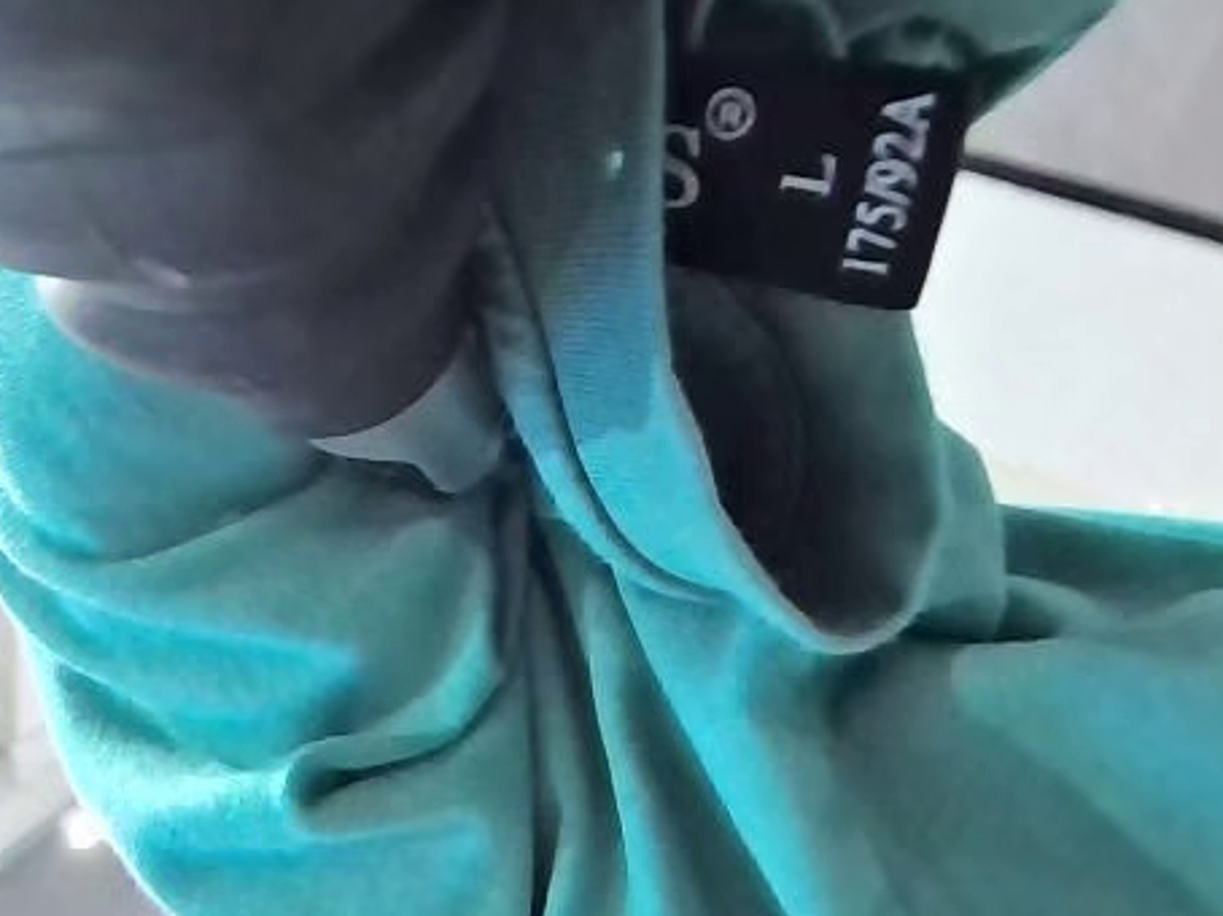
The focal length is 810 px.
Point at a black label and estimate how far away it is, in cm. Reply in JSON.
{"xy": [809, 171], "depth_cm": 7.3}
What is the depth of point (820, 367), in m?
0.09
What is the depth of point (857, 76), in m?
0.07
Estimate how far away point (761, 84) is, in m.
0.07
